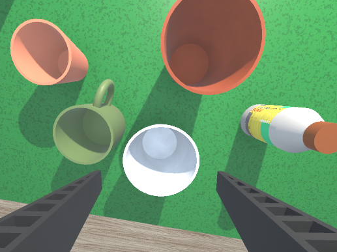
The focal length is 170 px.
<question>Compared with the jaws, is the bottle on the left or the right?</question>
<answer>Right.</answer>
<question>If we only count the gripper's forward direction, how far is the bottle from the fingertips?</question>
<answer>50 millimetres.</answer>
